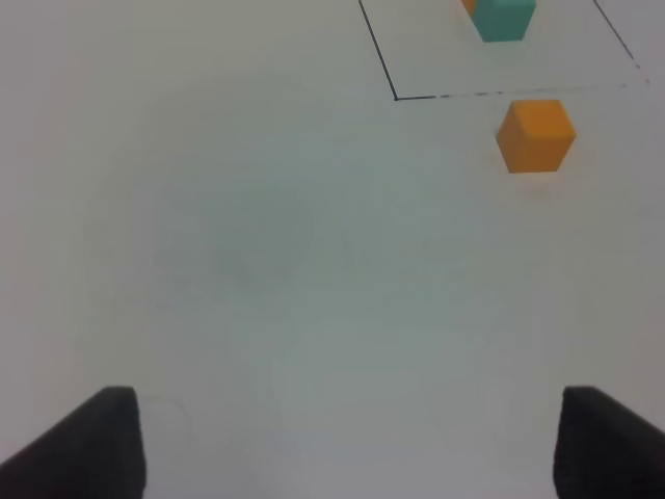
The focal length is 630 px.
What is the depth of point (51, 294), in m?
0.389
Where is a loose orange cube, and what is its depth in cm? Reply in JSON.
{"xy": [535, 134], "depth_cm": 46.6}
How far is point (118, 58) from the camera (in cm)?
52.8
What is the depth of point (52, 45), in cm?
53.0
